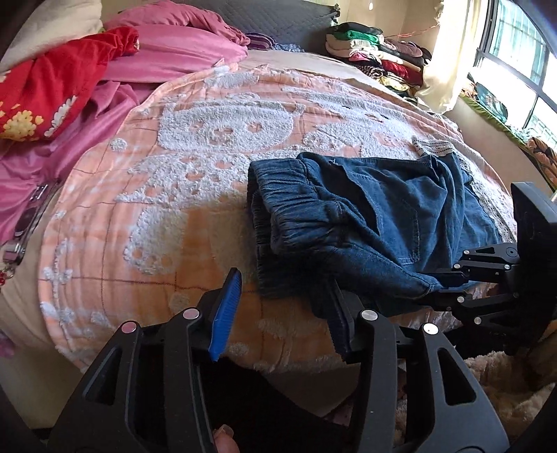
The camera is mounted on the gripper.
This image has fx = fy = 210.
Estimate how far from the lens the spot at pixel (233, 164) is.
A) 2.1 inches
B) 4.4 inches
C) 9.5 inches
C
Please estimate how far the spot at pixel (288, 312) lies from the peach blanket at (181, 194).
A) 5.8 inches
B) 0.8 inches
C) 1.6 inches
D) 3.0 inches
A
Which one is deeper in the image, the peach blanket at (181, 194) or the spot at pixel (317, 343)?
A) the spot at pixel (317, 343)
B) the peach blanket at (181, 194)
B
depth check: the spot at pixel (288, 312) vs the spot at pixel (369, 119), which is farther
A) the spot at pixel (288, 312)
B) the spot at pixel (369, 119)
B
Is the spot at pixel (187, 232) out past 10 inches from the camera?
A) Yes
B) No
B
Give the depth of the spot at pixel (297, 122) relative to the camera.
A) 5.4 inches
B) 8.4 inches
C) 3.4 inches
D) 13.1 inches
D
Please estimate how far the spot at pixel (369, 119) lies from the spot at pixel (412, 150).
A) 9.0 inches
B) 36.0 inches
C) 4.5 inches
D) 18.0 inches
C
i need the depth for the spot at pixel (412, 150)
A) 6.5 inches
B) 13.9 inches
C) 30.0 inches
B
